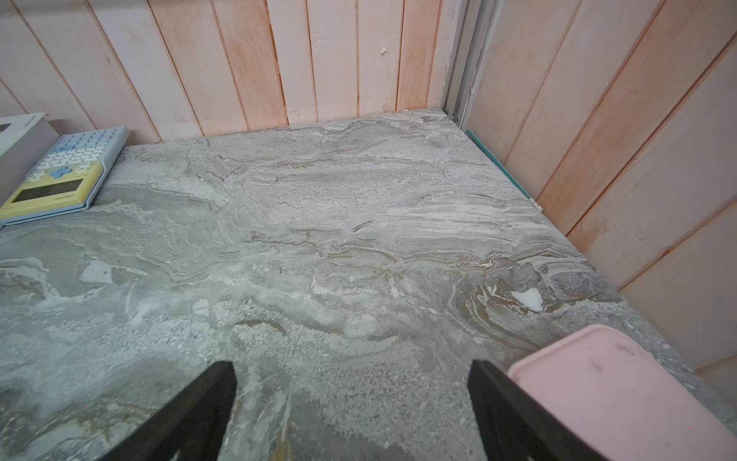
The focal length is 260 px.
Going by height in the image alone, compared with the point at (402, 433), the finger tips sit higher.
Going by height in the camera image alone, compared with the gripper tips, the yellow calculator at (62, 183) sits higher.
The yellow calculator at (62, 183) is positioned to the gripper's left.
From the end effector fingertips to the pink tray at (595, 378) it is 0.143 m.
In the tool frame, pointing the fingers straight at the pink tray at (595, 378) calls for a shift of 0.133 m right and 0.045 m down.
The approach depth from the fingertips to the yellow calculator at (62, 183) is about 0.214 m.
